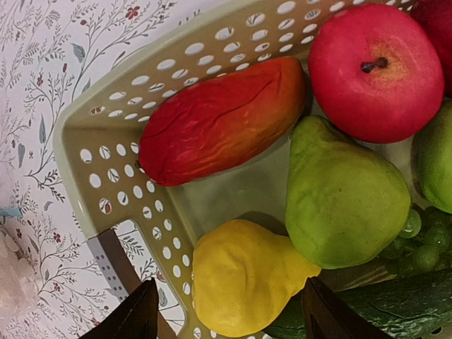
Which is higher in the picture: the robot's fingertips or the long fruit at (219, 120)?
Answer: the long fruit at (219, 120)
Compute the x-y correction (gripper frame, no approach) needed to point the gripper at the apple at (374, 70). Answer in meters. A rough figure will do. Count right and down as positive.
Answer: [0.06, -0.09]
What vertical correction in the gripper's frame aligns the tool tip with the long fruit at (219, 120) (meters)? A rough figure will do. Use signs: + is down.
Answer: -0.06
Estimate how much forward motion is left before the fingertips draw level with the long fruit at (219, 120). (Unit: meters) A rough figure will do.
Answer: 0.06
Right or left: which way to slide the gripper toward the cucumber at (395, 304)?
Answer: right
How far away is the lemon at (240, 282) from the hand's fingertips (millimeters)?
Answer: 22
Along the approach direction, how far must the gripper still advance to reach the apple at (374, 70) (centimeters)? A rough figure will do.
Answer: 3
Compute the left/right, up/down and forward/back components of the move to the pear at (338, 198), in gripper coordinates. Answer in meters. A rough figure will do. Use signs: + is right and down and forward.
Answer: [0.05, -0.03, 0.02]
